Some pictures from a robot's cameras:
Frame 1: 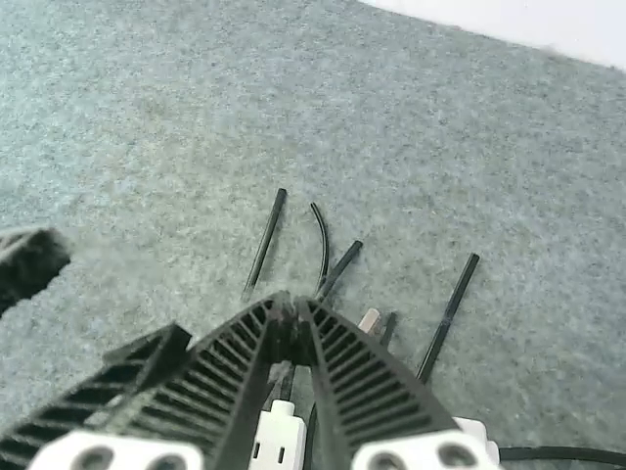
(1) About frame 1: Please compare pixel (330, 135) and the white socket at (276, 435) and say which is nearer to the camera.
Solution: the white socket at (276, 435)
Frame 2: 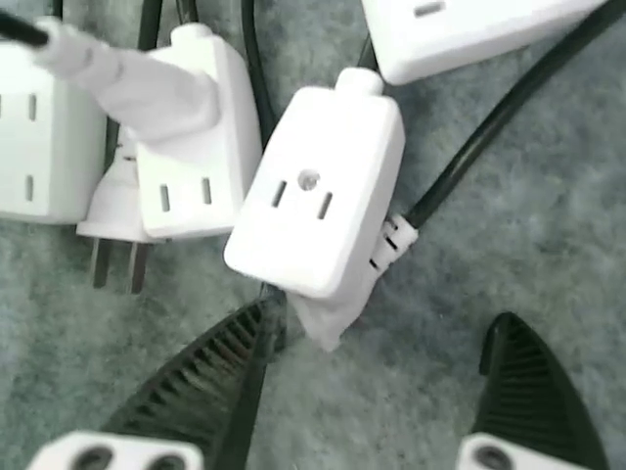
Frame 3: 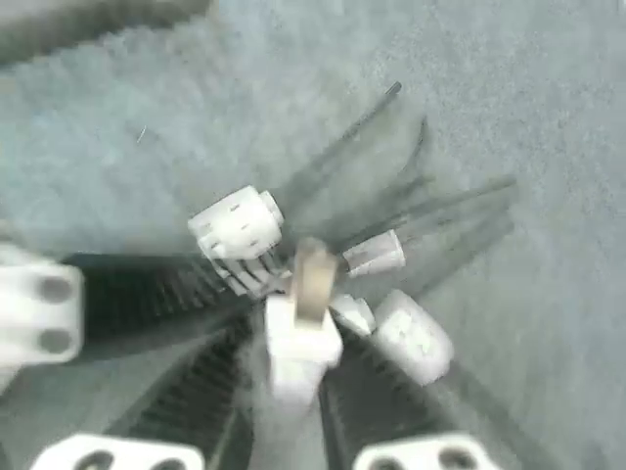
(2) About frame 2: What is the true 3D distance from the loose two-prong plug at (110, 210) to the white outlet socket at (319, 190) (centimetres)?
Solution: 6.6 cm
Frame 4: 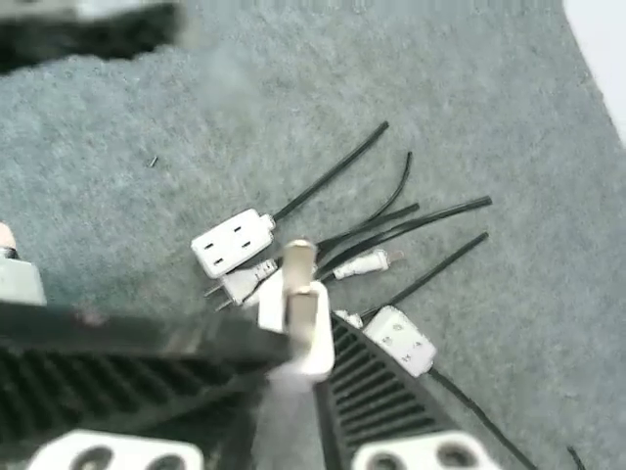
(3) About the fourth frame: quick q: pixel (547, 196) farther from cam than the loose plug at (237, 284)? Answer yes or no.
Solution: yes
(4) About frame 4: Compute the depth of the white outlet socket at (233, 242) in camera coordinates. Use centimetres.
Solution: 29.5 cm
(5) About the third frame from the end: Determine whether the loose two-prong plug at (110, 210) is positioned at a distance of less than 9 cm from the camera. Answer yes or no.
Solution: no
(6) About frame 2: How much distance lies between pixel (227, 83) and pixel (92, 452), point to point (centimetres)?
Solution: 8.3 cm
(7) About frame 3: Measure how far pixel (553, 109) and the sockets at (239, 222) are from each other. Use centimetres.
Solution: 26.6 cm
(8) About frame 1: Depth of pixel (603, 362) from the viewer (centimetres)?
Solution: 21.9 cm
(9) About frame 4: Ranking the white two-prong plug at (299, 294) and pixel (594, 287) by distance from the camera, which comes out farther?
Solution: pixel (594, 287)
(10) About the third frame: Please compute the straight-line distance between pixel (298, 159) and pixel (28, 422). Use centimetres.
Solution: 23.3 cm
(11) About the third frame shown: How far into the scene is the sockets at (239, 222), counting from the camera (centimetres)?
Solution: 27.4 cm
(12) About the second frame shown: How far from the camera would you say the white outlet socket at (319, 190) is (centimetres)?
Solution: 10.0 cm
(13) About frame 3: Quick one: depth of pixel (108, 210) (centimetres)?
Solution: 27.7 cm
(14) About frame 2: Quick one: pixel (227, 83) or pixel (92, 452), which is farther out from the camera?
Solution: pixel (227, 83)
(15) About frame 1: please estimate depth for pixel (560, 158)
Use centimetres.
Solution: 27.8 cm
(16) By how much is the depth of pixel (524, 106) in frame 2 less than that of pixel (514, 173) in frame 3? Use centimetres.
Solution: 22.9 cm
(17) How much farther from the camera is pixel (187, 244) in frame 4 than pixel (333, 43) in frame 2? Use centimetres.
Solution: 18.8 cm
